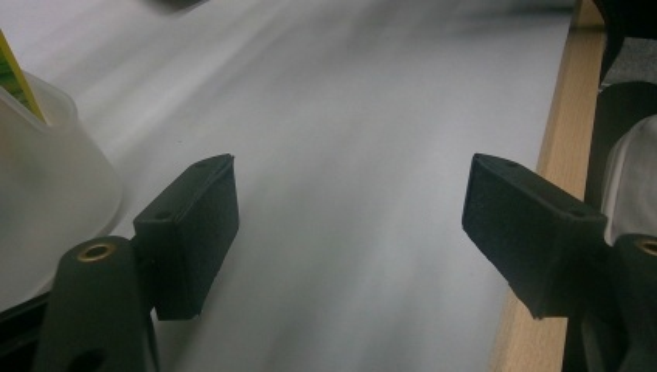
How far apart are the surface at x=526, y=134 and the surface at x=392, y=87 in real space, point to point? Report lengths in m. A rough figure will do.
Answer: 0.08 m
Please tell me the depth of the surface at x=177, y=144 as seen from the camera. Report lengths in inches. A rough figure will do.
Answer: 7 in
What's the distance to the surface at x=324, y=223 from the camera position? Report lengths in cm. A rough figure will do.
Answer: 15 cm
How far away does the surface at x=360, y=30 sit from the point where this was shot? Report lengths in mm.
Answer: 238 mm
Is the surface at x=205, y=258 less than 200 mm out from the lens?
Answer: yes
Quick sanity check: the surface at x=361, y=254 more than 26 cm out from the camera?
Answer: no
